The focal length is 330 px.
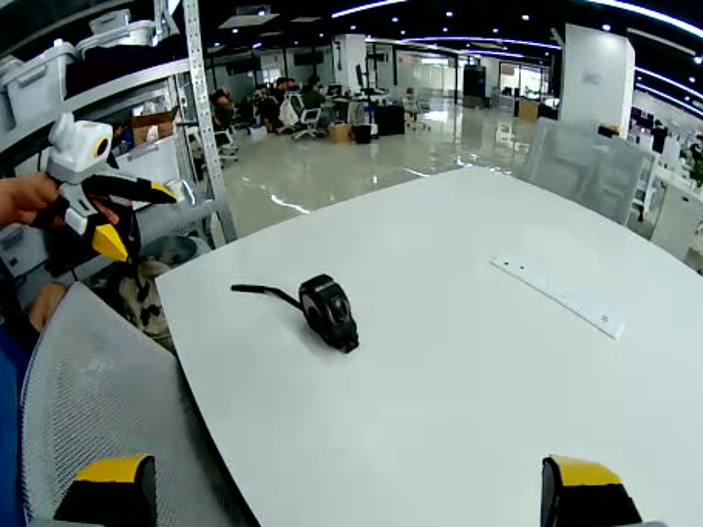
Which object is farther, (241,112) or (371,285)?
(241,112)

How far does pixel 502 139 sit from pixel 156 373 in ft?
18.827

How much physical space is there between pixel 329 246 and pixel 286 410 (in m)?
0.392

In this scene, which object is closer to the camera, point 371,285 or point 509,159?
point 371,285

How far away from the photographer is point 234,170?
14.175 feet

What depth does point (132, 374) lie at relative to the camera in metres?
0.315

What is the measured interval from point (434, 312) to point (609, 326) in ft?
1.106

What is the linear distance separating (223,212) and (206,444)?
0.972 metres

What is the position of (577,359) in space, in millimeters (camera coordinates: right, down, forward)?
(345, 132, 397)

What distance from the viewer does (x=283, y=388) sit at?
39.3 cm

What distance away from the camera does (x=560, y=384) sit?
0.366 m

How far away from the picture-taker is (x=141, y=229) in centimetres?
103.2

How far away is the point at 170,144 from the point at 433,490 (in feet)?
4.660

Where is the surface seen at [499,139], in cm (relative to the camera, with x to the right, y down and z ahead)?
(247.2, -214.0, 486.2)

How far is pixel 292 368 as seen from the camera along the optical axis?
42.1cm

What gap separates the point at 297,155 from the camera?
455.7 cm

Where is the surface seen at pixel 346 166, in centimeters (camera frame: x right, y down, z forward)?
(-5.0, -120.4, 393.0)

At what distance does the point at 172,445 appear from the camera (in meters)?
0.291

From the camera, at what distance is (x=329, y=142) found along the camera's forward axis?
16.472ft

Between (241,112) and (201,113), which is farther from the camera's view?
(241,112)

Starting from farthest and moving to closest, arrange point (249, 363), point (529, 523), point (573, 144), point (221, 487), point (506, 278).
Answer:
point (573, 144) → point (506, 278) → point (249, 363) → point (221, 487) → point (529, 523)

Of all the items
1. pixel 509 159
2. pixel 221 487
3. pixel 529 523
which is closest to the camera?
pixel 529 523

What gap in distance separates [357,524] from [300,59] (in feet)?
24.177
